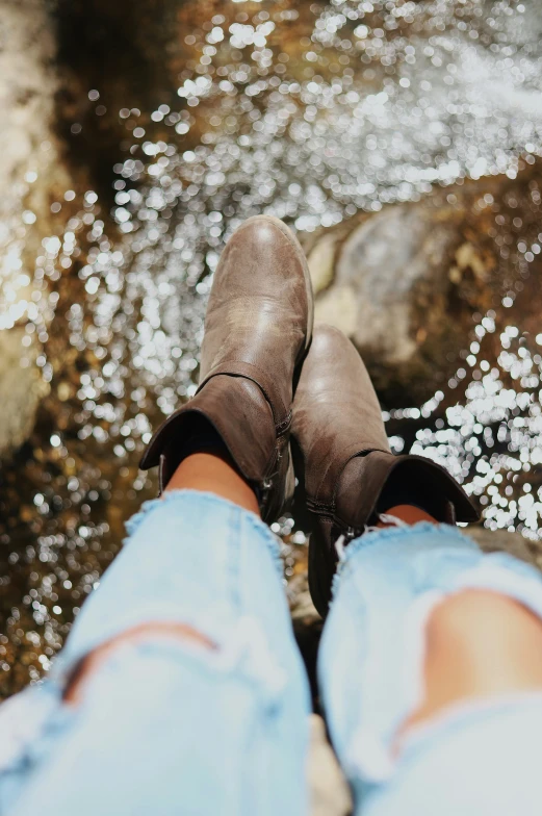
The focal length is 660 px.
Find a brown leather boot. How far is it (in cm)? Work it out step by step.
Pixel: (249, 363)
Edge pixels: (263, 517), (272, 218)
Apparent size = sqrt((272 - 263)**2 + (517 - 218)**2) = 299 px
Actual size ~ 25.0 cm
Distance = focal length * actual size / apparent size = 660 * 25.0 / 299 = 55.2 cm
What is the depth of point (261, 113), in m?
0.682
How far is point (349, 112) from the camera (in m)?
0.678
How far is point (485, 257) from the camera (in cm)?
61.5
